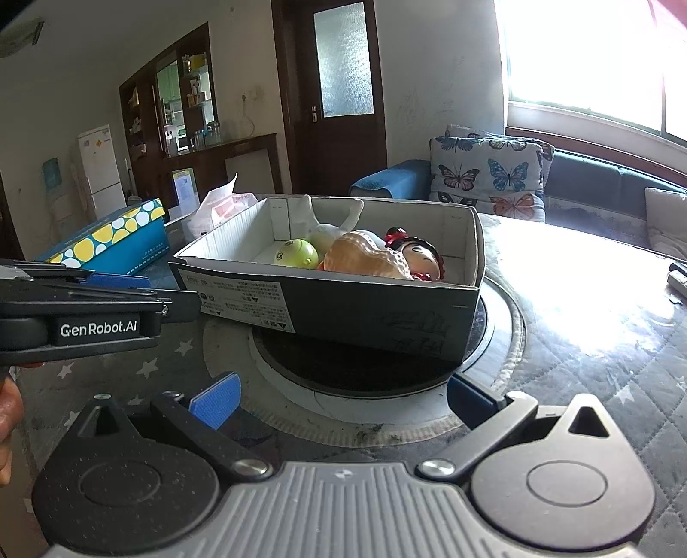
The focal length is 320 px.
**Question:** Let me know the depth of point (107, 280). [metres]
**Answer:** 0.16

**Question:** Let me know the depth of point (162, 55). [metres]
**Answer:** 2.36

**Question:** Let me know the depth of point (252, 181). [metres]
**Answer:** 2.67

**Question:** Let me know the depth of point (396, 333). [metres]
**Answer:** 0.24

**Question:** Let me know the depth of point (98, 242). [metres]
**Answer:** 0.36

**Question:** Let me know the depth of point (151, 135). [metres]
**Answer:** 3.26

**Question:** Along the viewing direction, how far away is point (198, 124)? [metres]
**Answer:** 2.78

